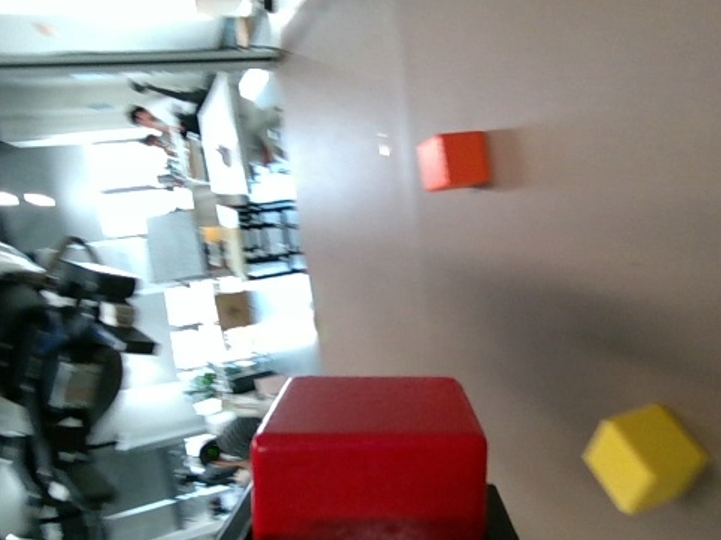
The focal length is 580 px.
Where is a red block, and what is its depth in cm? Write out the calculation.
Pixel: (369, 466)
Endpoints: (253, 511), (484, 511)
Span in pixels = 484 − 253 = 231 px
True span ≈ 4.9 cm
Distance = focal length × true span ÷ span in pixels = 580 × 4.9 ÷ 231 = 12.3 cm
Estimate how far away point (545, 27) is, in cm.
45.1
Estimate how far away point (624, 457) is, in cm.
38.7
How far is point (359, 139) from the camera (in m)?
0.91
